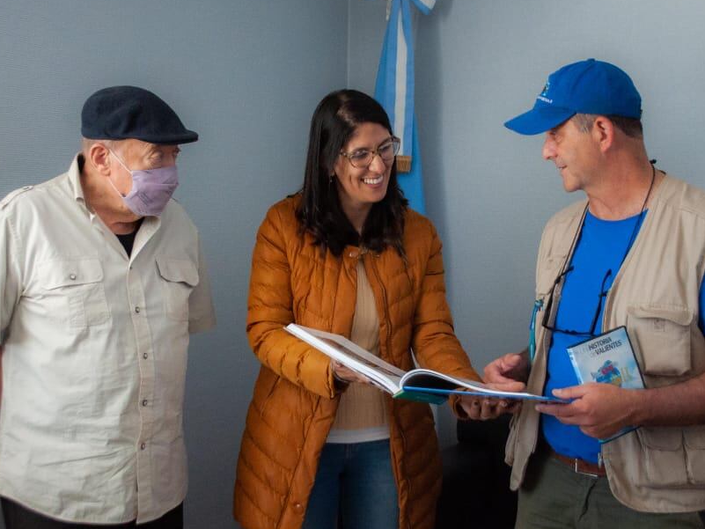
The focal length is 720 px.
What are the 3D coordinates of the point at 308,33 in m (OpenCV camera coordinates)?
(-0.18, -0.93, 2.86)

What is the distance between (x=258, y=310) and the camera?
1722 millimetres

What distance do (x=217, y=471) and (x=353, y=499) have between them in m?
0.92

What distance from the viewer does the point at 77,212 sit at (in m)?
1.54

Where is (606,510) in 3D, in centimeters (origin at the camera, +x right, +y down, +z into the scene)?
(51, 49, 146)

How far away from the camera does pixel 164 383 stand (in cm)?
162

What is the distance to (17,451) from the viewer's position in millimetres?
1496

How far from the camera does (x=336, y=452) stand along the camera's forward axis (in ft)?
5.68

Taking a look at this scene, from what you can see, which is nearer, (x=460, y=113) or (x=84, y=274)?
(x=84, y=274)

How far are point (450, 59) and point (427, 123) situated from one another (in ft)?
0.87

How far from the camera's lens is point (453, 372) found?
1704 millimetres

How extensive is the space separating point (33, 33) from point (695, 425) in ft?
6.02

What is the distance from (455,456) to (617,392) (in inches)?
50.0

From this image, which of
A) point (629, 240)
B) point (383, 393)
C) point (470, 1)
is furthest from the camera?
point (470, 1)

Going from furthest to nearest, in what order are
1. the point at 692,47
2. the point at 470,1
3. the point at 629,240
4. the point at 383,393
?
1. the point at 470,1
2. the point at 692,47
3. the point at 383,393
4. the point at 629,240

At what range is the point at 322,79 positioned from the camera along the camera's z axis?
2967mm

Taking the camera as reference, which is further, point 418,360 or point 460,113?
point 460,113

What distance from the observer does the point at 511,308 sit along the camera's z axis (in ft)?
8.94

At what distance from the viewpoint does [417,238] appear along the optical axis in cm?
184

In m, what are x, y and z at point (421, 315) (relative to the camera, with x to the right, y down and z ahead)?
(0.17, 0.13, 1.84)

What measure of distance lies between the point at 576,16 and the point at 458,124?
1.90 feet

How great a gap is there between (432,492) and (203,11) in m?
1.68
